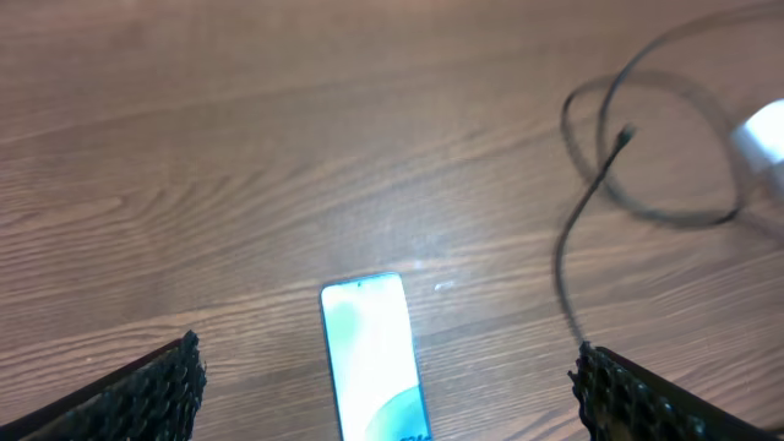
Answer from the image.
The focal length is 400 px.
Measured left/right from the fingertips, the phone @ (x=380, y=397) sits 0.01 metres left.
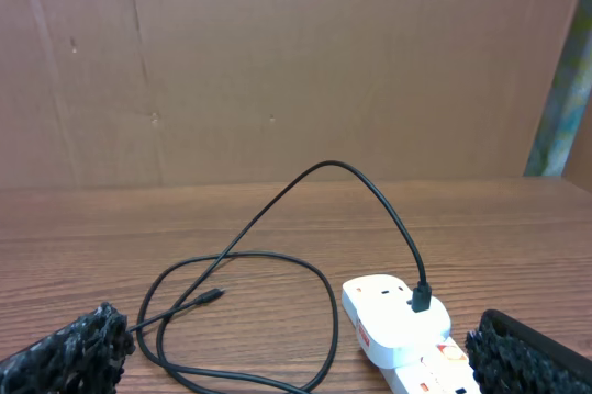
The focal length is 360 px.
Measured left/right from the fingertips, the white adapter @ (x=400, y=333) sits 0.07 metres right.
